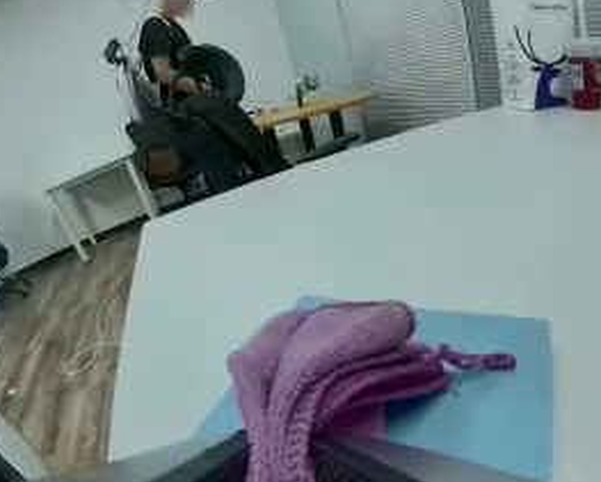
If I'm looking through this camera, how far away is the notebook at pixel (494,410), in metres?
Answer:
That's 0.13 m.
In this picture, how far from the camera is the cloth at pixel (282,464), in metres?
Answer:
Depth: 0.09 m.
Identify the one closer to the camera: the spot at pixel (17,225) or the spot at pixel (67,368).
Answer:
That would be the spot at pixel (67,368).
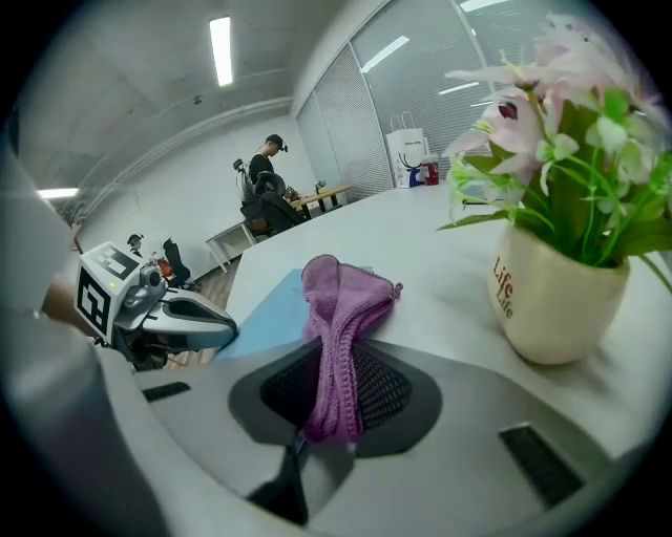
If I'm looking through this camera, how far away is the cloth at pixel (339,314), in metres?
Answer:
That's 0.11 m.
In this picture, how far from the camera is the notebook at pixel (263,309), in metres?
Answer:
Depth: 0.21 m.
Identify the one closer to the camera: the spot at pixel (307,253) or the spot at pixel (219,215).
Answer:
That would be the spot at pixel (307,253).
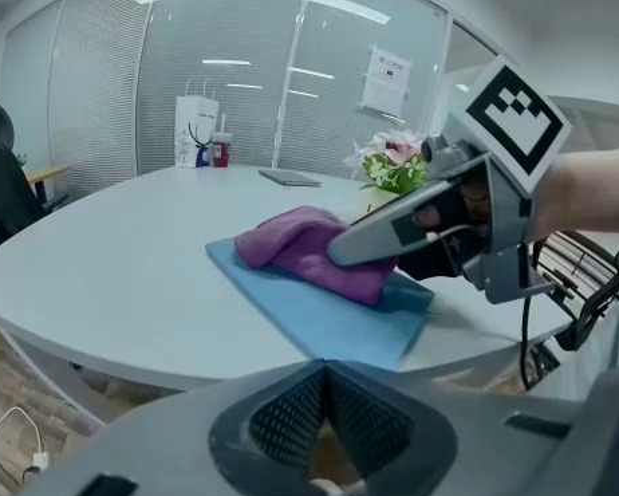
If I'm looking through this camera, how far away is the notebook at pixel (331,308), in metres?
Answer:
That's 0.16 m.
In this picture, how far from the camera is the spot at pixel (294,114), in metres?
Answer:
Depth: 1.28 m.
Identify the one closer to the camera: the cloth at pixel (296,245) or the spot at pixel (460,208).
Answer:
That would be the spot at pixel (460,208).
